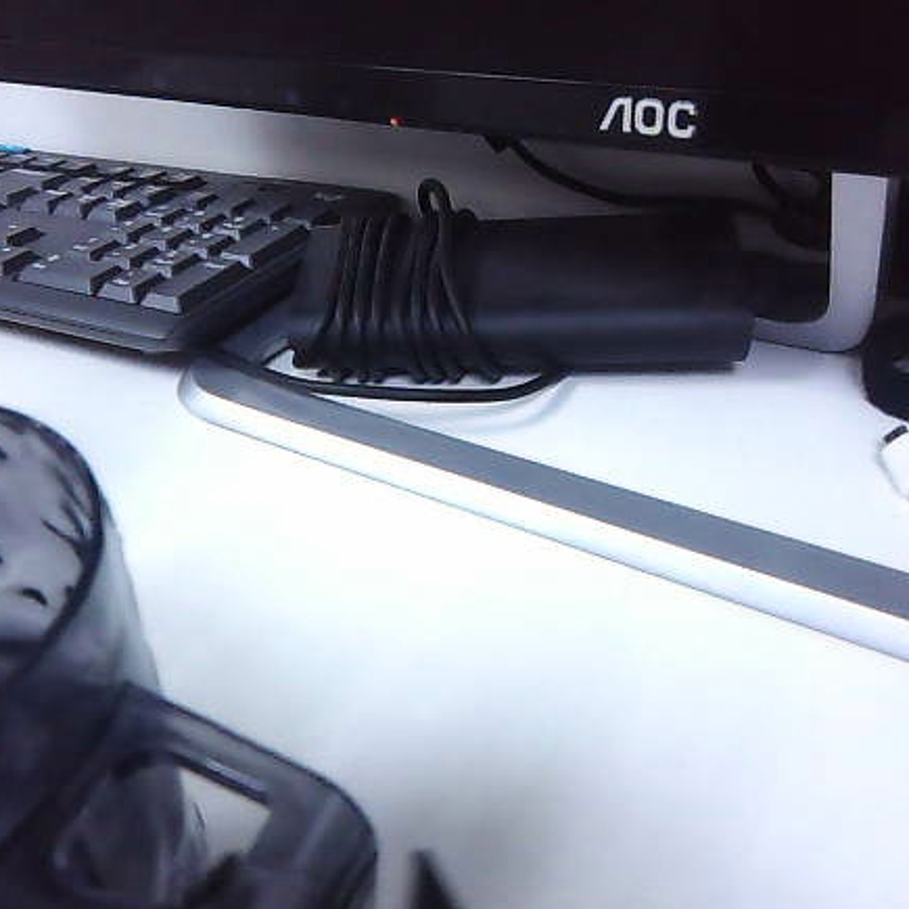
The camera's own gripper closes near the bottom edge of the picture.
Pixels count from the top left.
Operator: how far left or right do the fingers have to go to be in line with the keyboard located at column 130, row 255
A: right by 9.9 cm
B: left by 9.9 cm
Robot: B
Operator: How far to go forward till I'm level with the keyboard?
A: 90.3 cm
B: 27.0 cm
C: 40.4 cm
D: 60.4 cm
Robot: B
